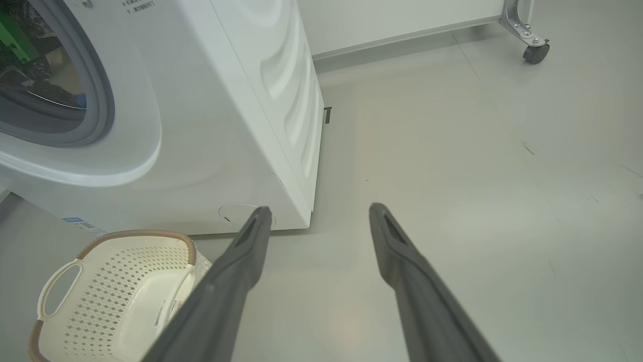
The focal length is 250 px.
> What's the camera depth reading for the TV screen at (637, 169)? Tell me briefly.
There isn't a TV screen in this view.
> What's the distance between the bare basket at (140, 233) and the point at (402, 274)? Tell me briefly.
The Euclidean distance from the bare basket at (140, 233) to the point at (402, 274) measures 51 cm.
